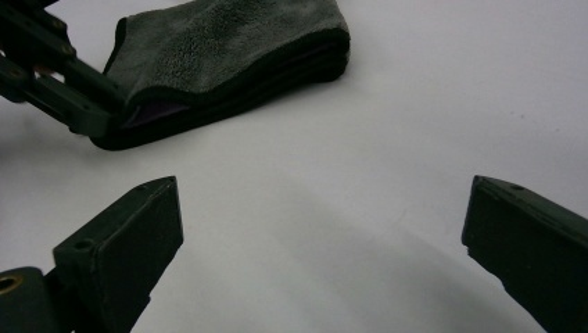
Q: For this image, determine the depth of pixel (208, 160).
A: 18.6 cm.
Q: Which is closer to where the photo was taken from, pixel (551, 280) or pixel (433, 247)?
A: Pixel (551, 280).
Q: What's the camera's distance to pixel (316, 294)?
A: 12.4 cm.
